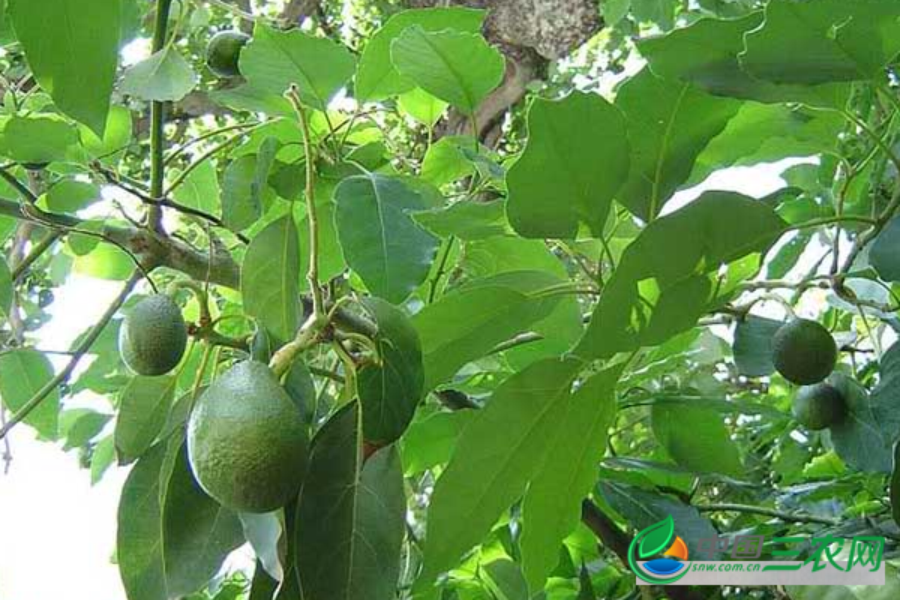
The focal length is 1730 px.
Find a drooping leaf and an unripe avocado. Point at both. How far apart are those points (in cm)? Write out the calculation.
Drooping leaf: at (495, 461), depth ≈ 109.5 cm
Unripe avocado: at (248, 440), depth ≈ 95.4 cm
Difference in the image plane ≈ 14.2 cm
Depth difference = 109.5 - 95.4 = 14.1 cm
Total distance = √(difference in the image plane² + depth difference²) = √(14.2² + 14.1²) = 20.0 cm
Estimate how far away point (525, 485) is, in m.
1.121
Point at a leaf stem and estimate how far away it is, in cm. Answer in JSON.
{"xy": [309, 206], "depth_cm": 105.4}
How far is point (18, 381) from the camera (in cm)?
144.5
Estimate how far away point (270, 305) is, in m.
1.152
